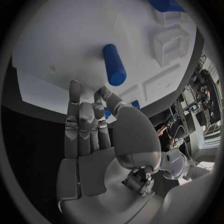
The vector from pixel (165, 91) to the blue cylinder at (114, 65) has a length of 25.1 centimetres.
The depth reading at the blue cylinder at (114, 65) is 4.4 centimetres.
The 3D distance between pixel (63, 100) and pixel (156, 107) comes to 46.9 centimetres.
